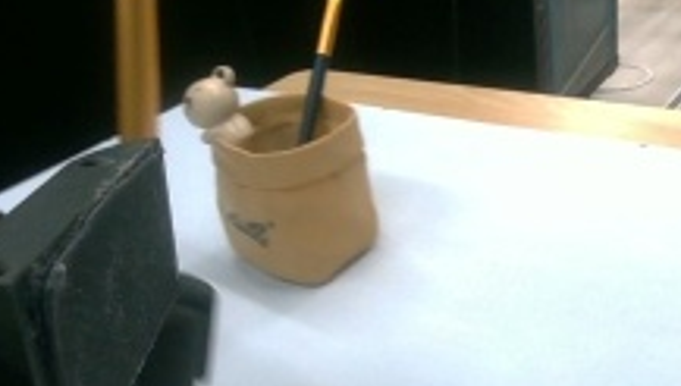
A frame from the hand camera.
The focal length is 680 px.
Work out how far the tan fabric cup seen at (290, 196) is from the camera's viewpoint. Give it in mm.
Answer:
323 millimetres
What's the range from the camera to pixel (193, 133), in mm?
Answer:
578 millimetres
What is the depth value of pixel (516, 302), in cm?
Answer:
30.4 centimetres
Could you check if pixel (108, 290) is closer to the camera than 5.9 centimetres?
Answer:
no
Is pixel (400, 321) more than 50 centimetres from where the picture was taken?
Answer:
no
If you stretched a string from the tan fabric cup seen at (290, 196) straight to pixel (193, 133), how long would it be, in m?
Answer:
0.278 metres
